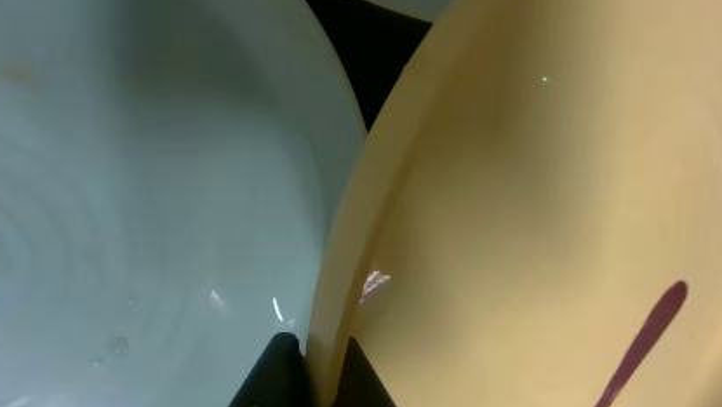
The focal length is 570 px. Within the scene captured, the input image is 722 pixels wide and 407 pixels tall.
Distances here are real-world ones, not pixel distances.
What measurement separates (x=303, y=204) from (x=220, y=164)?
0.023m

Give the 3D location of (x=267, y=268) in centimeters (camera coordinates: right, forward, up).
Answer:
(-2.4, 14.1, -1.6)

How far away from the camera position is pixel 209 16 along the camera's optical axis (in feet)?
0.383

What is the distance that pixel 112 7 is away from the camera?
11.2cm

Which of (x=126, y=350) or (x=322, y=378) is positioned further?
(x=126, y=350)

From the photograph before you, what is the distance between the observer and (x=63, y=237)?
12.3cm

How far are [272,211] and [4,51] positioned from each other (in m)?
0.068

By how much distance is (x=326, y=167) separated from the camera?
0.440ft

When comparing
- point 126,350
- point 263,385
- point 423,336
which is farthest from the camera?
point 126,350

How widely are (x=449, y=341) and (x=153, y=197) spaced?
72 millimetres

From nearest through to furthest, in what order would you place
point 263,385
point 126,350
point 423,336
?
point 263,385 → point 423,336 → point 126,350

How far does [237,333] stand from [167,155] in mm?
49

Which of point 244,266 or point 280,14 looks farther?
point 244,266

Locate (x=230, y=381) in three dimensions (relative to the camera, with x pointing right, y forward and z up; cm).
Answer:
(-3.4, 14.7, -4.6)

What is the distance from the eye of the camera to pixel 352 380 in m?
0.077

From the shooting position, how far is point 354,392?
73 millimetres

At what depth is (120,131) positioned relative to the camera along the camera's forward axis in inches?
4.75

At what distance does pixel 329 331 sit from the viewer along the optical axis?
8.6 cm

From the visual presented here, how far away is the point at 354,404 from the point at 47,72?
0.305ft

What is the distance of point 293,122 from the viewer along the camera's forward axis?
0.426 ft

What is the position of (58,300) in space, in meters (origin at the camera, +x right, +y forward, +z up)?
(-0.070, 0.127, -0.022)

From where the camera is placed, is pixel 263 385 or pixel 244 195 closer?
pixel 263 385

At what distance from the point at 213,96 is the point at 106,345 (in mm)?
65
